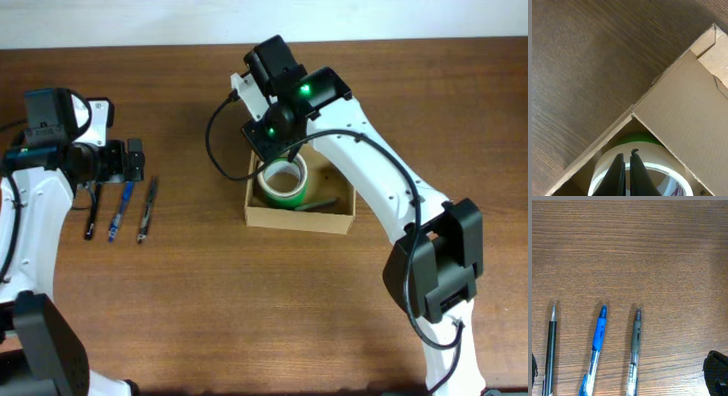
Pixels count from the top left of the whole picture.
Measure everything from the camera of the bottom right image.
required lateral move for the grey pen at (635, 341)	Right
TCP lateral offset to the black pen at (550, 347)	3.4 inches left
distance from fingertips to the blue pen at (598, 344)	5.0 inches
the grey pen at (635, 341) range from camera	8.8 inches
